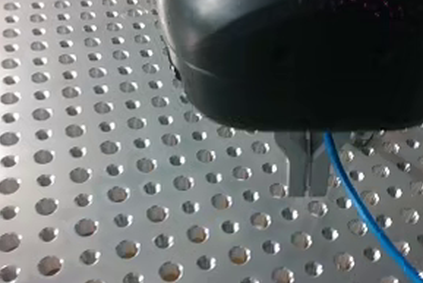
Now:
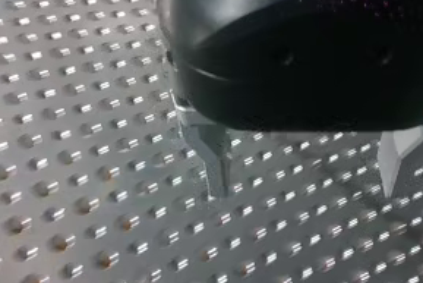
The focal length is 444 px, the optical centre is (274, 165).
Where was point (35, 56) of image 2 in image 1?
[162, 83]
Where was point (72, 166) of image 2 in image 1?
[186, 192]
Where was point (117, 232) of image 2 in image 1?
[227, 267]
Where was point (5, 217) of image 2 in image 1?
[115, 241]
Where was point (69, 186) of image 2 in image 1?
[181, 213]
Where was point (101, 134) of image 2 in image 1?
[218, 160]
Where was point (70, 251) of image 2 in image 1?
out of view
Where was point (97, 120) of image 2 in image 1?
[215, 147]
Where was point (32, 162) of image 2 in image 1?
[148, 185]
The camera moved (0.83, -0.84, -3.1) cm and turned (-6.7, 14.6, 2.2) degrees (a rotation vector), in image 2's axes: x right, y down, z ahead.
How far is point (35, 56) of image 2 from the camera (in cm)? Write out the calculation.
Same point in image 1: (162, 83)
Lens distortion: small
Corrected for the turn = (162, 83) rotated by (6.7, -14.6, -2.2) degrees = (20, 23)
Disparity in y = 23 - 56 = -33 px
Pixels from centre = 23 - 165 = -142 px
Depth = (focal length × move down - pixels from centre × move ahead) / disparity = (444 × (-0.84) - (-142) × (-3.1)) / (-33) = (-372.96 - 440.2) / (-33) = -813.16 / (-33) = 24.6 cm
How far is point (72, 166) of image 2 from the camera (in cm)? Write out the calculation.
Same point in image 1: (186, 192)
Lens distortion: small
Corrected for the turn = (186, 192) rotated by (6.7, -14.6, -2.2) degrees = (60, 146)
Disparity in y = 146 - 166 = -20 px
Pixels from centre = 146 - 165 = -19 px
Depth = (focal length × move down - pixels from centre × move ahead) / disparity = (444 × (-0.84) - (-19) × (-3.1)) / (-20) = (-372.96 - 58.9) / (-20) = -431.86 / (-20) = 21.6 cm
